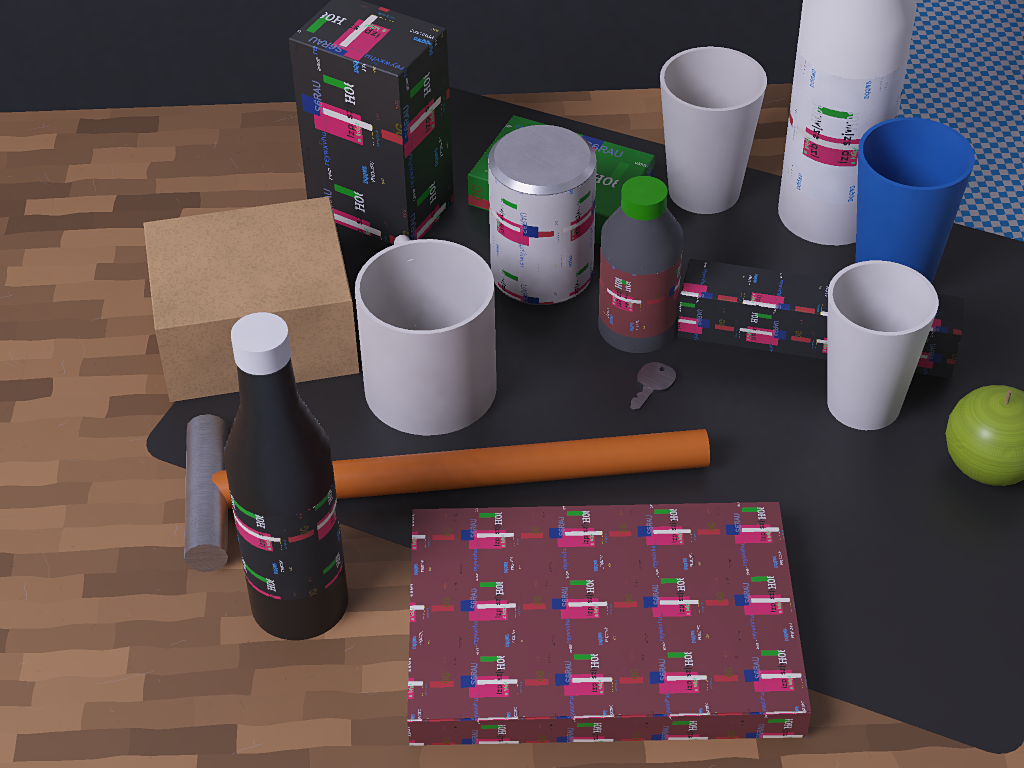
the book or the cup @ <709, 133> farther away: The cup
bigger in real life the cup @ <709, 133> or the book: The book
